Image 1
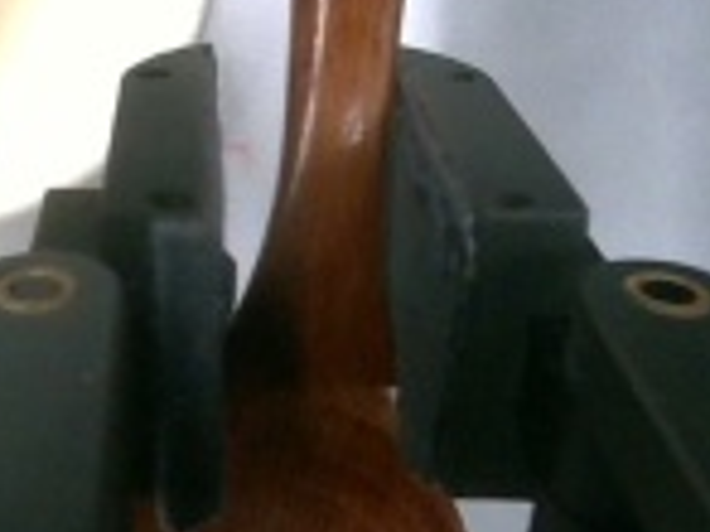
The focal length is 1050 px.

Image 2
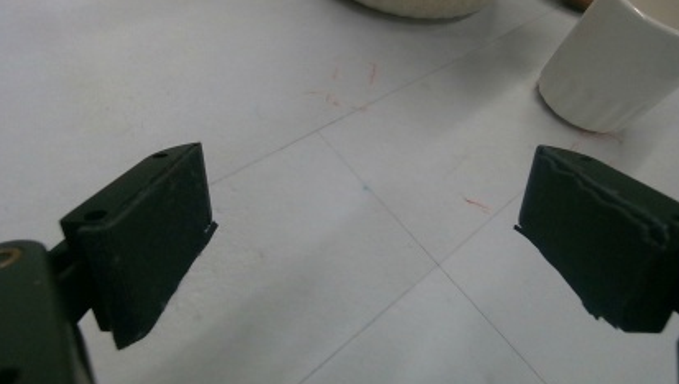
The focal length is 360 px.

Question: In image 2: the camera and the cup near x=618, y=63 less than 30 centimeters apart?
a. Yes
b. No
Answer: a

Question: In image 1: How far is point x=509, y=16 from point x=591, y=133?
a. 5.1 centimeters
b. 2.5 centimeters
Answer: b

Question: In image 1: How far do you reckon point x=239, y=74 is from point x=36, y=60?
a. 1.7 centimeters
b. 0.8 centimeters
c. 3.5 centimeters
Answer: c

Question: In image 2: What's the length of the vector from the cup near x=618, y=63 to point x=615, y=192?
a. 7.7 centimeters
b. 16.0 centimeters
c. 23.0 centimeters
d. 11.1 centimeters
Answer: b

